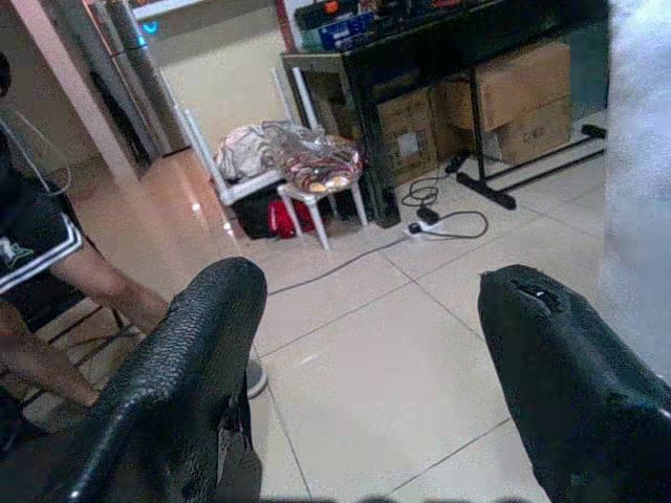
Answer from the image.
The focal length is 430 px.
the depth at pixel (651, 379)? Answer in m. 0.06
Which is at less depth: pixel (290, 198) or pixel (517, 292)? pixel (517, 292)
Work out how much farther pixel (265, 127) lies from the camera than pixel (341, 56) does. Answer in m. 0.26
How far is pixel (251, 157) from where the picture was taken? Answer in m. 1.76
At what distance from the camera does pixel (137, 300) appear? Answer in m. 1.05
